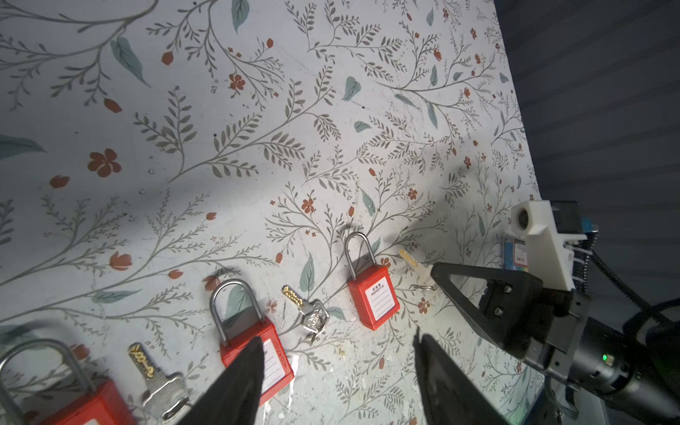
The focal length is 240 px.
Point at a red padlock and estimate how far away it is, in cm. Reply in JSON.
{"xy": [372, 289], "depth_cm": 22.7}
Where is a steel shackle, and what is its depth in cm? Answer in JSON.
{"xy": [76, 369], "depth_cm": 13.4}
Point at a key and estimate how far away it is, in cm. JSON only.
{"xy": [166, 397], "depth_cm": 15.9}
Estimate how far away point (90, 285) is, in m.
0.147
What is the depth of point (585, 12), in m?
0.397
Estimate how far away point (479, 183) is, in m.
0.366
